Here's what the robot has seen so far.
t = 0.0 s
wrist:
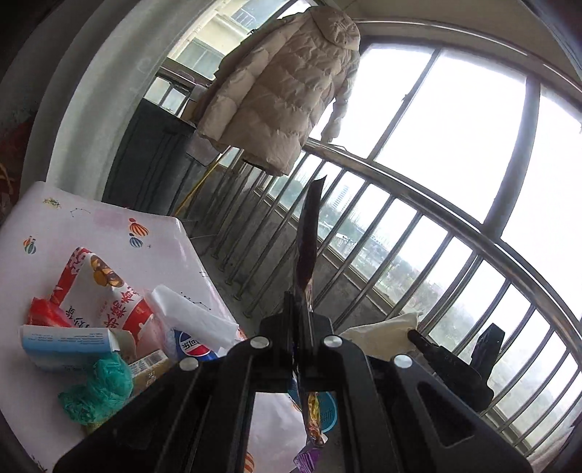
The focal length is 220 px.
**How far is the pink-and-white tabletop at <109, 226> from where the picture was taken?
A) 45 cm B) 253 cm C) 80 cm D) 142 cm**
A

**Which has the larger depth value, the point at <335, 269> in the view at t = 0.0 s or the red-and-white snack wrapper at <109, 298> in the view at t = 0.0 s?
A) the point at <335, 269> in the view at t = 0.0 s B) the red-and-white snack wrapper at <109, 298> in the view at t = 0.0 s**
A

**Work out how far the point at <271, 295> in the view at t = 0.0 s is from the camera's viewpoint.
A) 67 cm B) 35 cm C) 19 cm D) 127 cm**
D

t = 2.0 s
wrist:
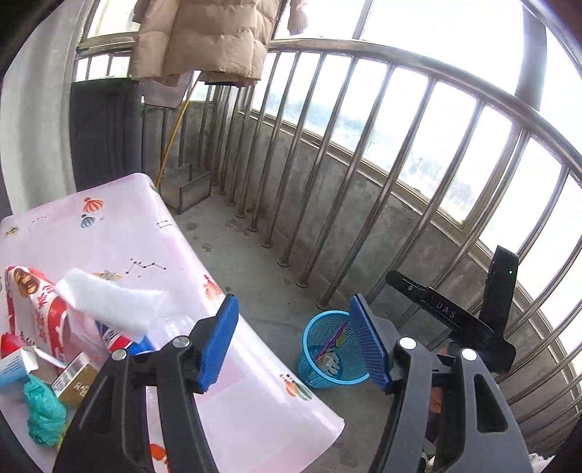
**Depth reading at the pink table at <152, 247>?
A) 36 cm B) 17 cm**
A

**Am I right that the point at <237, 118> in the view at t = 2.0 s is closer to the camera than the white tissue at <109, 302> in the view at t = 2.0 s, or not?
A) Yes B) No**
B

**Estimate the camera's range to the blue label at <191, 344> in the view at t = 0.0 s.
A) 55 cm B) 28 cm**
B

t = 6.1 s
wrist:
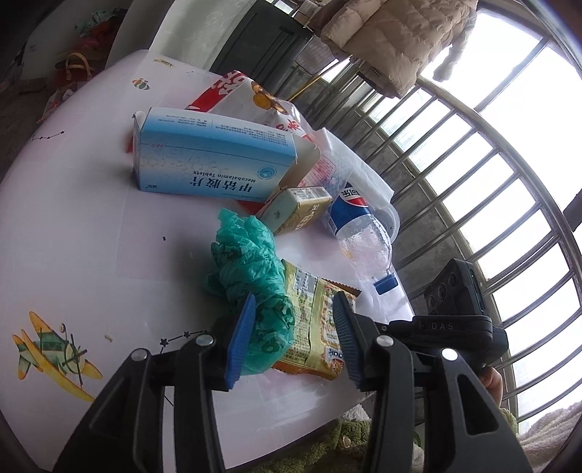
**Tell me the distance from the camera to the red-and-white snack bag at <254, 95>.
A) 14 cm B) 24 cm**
B

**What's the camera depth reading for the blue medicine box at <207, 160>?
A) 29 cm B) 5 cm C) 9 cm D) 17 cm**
D

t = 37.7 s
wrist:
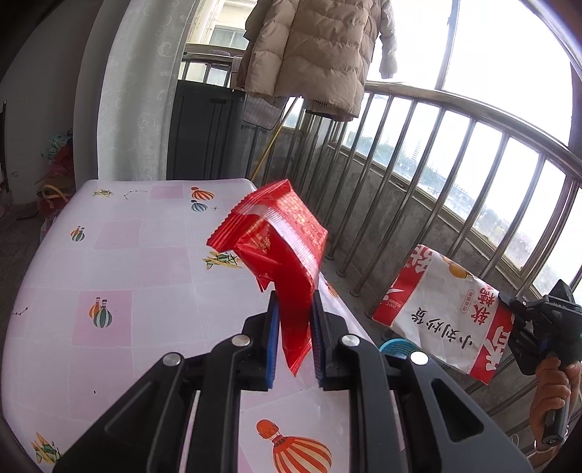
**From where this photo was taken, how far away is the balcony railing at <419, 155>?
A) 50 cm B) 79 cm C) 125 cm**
B

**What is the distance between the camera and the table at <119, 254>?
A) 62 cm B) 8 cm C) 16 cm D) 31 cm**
D

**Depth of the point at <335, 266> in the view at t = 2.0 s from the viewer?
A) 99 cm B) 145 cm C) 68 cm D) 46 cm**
A

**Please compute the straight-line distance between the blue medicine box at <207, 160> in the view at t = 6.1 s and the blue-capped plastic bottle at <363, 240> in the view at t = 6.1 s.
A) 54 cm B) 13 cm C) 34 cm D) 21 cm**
D

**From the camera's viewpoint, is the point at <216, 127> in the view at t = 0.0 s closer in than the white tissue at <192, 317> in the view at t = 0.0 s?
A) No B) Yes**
A

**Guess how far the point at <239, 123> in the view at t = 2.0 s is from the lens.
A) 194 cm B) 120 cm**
B

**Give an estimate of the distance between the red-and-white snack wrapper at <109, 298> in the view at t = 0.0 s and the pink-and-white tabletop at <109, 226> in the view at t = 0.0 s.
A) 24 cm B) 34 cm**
B

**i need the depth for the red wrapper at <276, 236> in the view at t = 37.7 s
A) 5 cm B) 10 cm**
B

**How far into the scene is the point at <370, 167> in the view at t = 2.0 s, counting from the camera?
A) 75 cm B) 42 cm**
A

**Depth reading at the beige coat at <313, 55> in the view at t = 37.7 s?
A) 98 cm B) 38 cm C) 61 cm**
C

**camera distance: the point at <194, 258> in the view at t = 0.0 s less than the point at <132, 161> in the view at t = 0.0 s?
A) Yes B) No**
A

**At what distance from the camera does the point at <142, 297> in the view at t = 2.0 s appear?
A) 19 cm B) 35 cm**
A

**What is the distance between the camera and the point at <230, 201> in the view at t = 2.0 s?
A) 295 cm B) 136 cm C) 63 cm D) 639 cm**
B

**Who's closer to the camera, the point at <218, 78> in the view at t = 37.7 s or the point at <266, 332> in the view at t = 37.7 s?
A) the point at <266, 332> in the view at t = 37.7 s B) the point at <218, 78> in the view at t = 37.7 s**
A

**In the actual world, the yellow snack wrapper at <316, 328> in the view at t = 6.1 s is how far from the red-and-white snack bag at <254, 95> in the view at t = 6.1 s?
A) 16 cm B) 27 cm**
B

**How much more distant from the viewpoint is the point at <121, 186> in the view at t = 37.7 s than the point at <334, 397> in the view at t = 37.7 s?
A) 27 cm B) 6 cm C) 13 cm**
A

